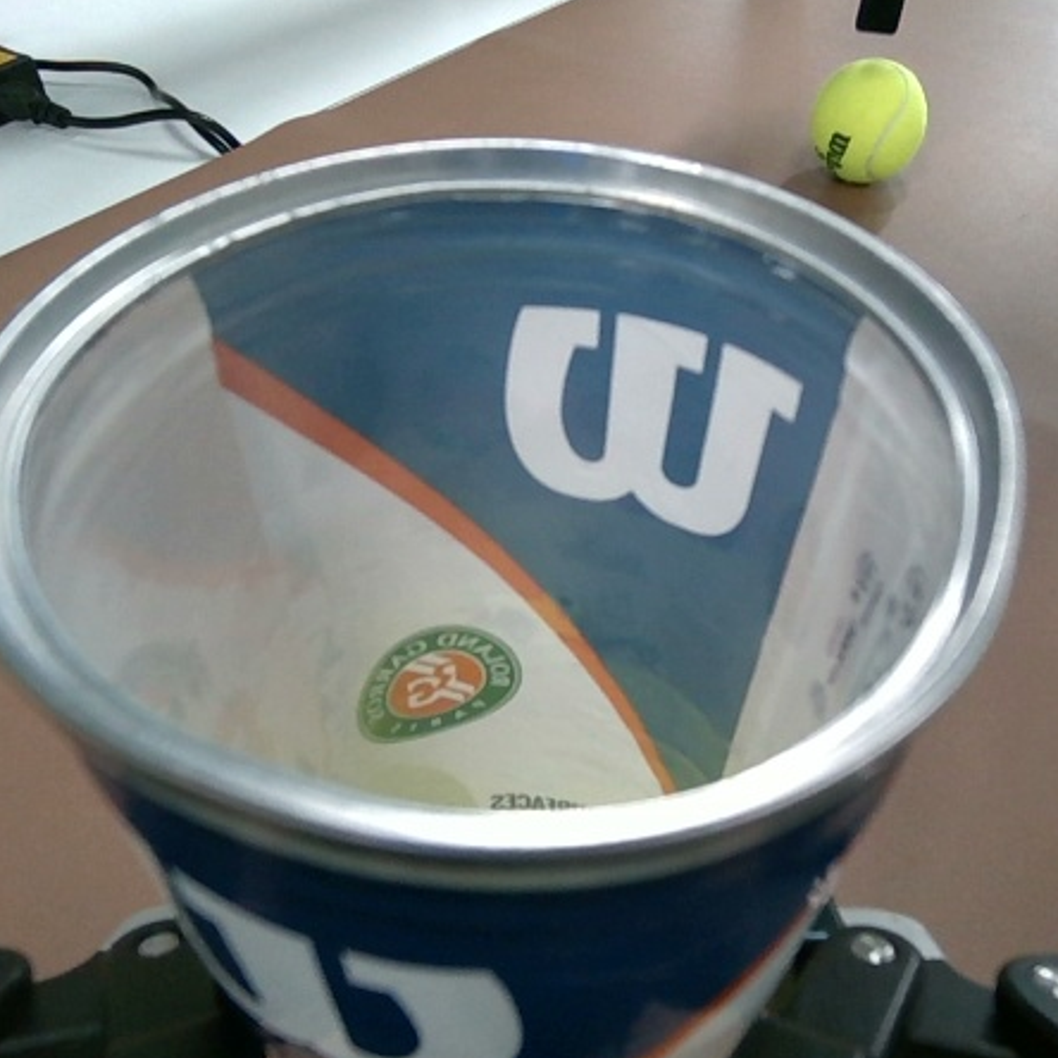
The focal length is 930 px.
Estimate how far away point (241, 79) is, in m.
0.635
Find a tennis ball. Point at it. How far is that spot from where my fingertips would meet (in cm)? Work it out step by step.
Where the fingertips would meet: at (538, 881), depth ≈ 16.4 cm
Tennis ball: at (870, 103), depth ≈ 52.4 cm
Ahead = object depth - fingertip depth = 52.4 - 16.4 = 36.0 cm
Right of the fingertips ≈ 16.7 cm
Down from the fingertips ≈ -30.7 cm
Total distance = sqrt(ahead^2 + right^2 + down^2) = sqrt(36.0^2 + 16.7^2 + (-30.7)^2) = 50.2 cm
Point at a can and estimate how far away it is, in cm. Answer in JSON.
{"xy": [489, 534], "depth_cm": 13.8}
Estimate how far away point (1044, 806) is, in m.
0.274
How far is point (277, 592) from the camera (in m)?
0.124
